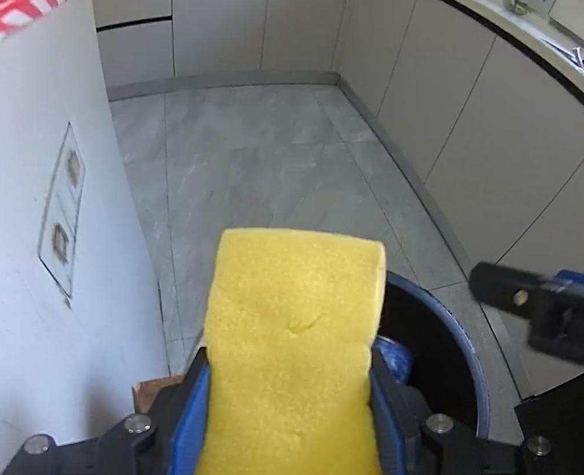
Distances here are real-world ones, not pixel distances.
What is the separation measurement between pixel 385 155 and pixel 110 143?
123.0 cm

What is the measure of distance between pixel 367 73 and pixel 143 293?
136.8 centimetres

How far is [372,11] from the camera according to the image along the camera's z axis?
1.306m

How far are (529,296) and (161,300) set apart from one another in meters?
0.977

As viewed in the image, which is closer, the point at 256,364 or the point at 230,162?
the point at 256,364

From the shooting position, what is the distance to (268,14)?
1.406m

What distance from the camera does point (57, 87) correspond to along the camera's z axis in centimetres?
27.3

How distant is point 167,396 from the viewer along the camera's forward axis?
0.086m

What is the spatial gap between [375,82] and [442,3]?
55.4 cm

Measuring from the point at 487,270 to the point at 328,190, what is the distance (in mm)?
1196

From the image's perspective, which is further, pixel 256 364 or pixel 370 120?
pixel 370 120

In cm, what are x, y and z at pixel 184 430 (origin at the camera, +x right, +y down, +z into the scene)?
(-2.6, 4.6, 7.3)

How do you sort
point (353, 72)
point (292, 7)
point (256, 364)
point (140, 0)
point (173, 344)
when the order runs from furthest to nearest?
point (353, 72) → point (292, 7) → point (140, 0) → point (173, 344) → point (256, 364)

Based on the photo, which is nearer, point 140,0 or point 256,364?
point 256,364

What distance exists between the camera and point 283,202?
1241 millimetres

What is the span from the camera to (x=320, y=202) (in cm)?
127.1

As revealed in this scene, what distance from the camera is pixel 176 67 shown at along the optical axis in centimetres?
151.4

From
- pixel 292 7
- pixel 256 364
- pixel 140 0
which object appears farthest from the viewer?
pixel 292 7

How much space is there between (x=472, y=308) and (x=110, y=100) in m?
1.859

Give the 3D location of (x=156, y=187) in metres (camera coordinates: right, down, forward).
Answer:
(-0.492, -0.190, 1.210)

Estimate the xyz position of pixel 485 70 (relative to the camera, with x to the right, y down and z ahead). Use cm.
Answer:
(57.9, -51.5, 85.8)

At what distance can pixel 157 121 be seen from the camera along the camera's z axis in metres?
1.448

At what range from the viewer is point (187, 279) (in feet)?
3.297
